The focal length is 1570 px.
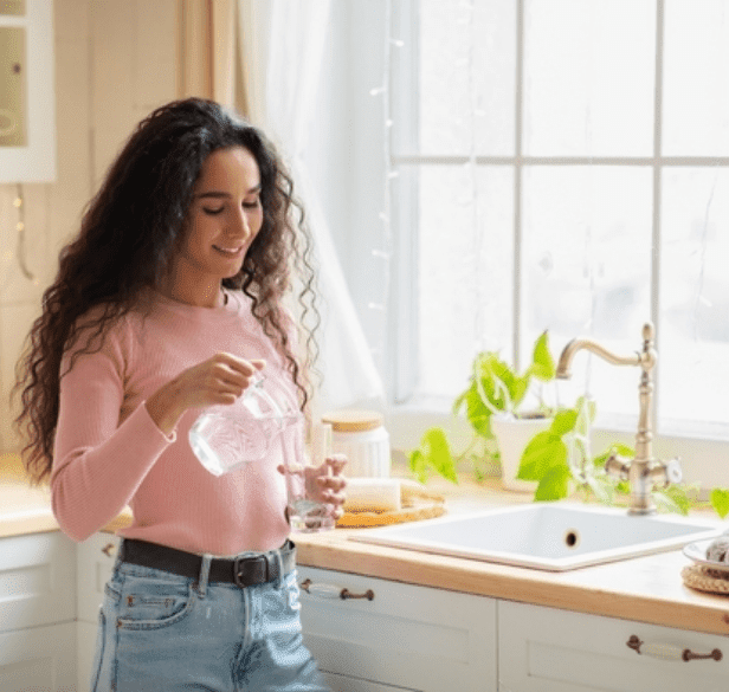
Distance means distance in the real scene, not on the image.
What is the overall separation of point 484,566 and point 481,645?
0.12 meters

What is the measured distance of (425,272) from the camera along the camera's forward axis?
3.47m

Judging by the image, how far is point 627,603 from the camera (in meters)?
2.23

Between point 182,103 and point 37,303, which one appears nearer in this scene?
point 182,103

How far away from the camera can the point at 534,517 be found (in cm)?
290

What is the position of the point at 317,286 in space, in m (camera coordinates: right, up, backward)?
(-0.10, 0.12, -3.27)

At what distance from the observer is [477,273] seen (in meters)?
3.31

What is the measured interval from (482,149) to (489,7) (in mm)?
294

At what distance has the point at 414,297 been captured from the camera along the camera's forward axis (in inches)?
137

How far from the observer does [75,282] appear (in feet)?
7.31

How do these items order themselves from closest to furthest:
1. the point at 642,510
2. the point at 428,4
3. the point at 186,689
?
the point at 186,689 < the point at 642,510 < the point at 428,4

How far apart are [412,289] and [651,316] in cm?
61

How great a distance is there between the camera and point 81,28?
3.66m

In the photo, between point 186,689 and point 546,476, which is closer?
point 186,689

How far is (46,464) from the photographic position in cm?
238

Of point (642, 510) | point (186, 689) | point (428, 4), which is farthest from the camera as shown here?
point (428, 4)

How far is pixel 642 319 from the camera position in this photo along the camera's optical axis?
10.3 feet

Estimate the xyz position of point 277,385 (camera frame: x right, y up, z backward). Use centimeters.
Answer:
(-13, -6, -231)

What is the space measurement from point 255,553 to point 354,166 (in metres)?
1.51

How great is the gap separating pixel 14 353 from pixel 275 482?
149 cm

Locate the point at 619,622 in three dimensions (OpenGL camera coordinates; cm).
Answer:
(37, -40, -226)

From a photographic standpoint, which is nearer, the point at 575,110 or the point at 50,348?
the point at 50,348

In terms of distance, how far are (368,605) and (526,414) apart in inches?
30.1
